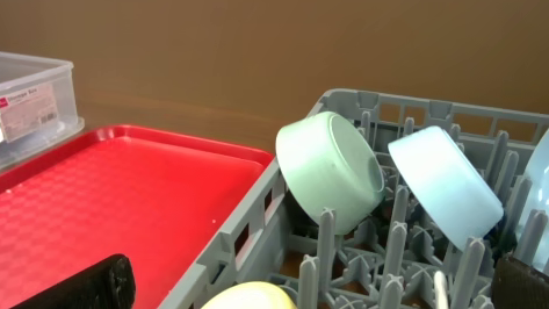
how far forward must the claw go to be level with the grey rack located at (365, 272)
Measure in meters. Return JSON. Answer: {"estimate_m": 0.179}
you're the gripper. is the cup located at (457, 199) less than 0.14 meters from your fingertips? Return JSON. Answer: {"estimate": false}
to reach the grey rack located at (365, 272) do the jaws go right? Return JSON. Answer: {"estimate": true}
